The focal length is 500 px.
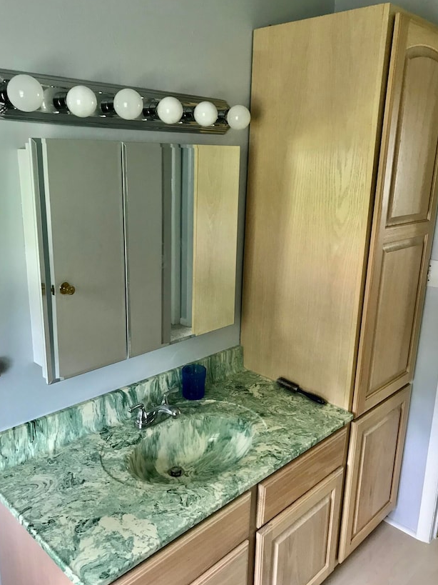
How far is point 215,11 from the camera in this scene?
5.22 feet

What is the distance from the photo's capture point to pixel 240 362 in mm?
2007

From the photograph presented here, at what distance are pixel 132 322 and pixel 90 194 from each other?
1.32 ft

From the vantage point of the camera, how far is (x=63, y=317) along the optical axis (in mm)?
1347

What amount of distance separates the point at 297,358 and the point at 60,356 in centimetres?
85

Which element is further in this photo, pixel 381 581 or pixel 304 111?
pixel 381 581

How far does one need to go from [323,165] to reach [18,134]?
91 cm

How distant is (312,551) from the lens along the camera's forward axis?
1719 millimetres

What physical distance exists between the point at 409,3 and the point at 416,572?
2.20 metres

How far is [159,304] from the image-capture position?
1.59 m

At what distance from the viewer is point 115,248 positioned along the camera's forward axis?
56.1 inches

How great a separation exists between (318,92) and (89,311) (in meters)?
0.98

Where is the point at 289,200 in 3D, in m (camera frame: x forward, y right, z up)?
(1.73, 0.24, 0.32)

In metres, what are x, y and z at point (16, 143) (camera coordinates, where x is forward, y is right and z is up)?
(1.24, -0.50, 0.37)

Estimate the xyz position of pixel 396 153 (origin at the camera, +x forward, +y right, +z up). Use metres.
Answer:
(1.56, 0.55, 0.43)

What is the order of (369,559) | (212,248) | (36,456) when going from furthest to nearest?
1. (369,559)
2. (212,248)
3. (36,456)

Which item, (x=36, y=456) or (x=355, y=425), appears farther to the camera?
(x=355, y=425)

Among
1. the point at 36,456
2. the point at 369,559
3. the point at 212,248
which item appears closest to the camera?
the point at 36,456

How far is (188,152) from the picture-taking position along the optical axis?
1.56m

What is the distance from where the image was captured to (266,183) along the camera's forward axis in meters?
1.79

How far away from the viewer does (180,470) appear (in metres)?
1.56

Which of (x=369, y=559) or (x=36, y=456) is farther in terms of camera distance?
(x=369, y=559)

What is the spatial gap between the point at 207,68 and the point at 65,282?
0.84 meters
